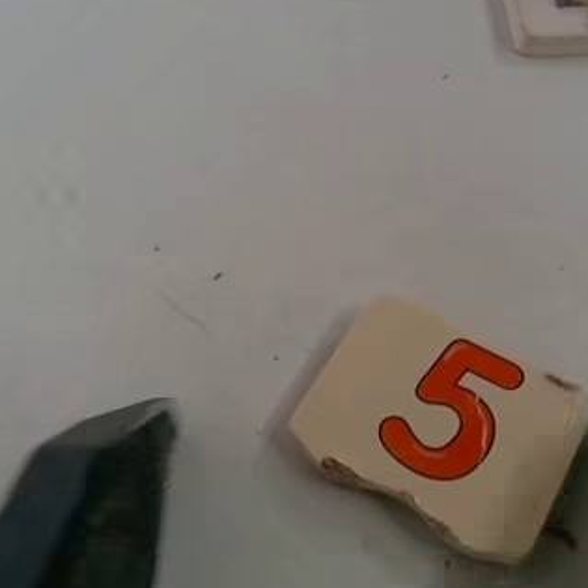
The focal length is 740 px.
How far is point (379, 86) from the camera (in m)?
0.133
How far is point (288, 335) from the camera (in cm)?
10.9
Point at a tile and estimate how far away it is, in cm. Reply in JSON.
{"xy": [419, 415], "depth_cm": 9.8}
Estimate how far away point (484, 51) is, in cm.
13.7
